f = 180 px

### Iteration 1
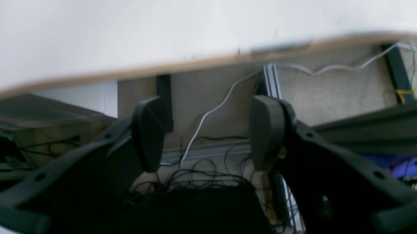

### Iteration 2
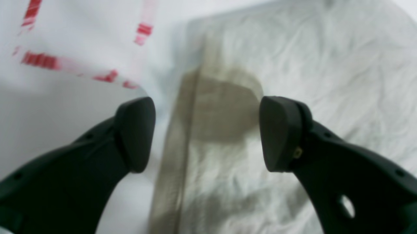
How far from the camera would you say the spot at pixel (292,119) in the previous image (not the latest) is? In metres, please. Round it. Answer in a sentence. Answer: The distance from the camera to the spot at pixel (292,119) in the previous image (not the latest) is 0.08 m.
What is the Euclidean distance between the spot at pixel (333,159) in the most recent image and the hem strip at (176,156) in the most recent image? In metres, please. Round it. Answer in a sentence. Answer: A string stretched from the spot at pixel (333,159) in the most recent image to the hem strip at (176,156) in the most recent image would measure 0.10 m.
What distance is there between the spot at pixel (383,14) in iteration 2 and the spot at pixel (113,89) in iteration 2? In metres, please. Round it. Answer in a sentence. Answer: The direct distance between the spot at pixel (383,14) in iteration 2 and the spot at pixel (113,89) in iteration 2 works out to 0.24 m.
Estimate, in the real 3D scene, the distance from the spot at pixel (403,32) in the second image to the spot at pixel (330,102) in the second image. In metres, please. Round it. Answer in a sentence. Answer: Taking depth into account, the spot at pixel (403,32) in the second image and the spot at pixel (330,102) in the second image are 0.10 m apart.
